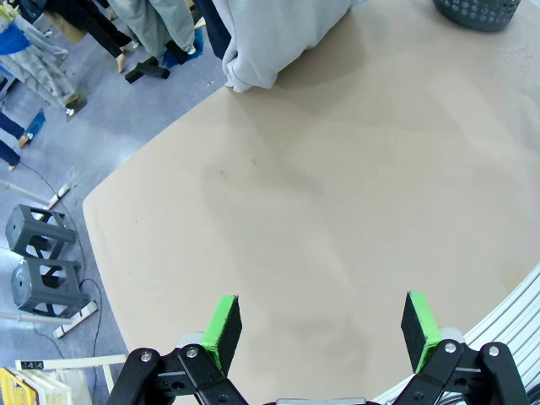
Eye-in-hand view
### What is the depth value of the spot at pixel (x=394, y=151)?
43.2 cm

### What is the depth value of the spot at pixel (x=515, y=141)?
37.2 cm

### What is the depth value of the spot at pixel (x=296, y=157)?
47.7 cm

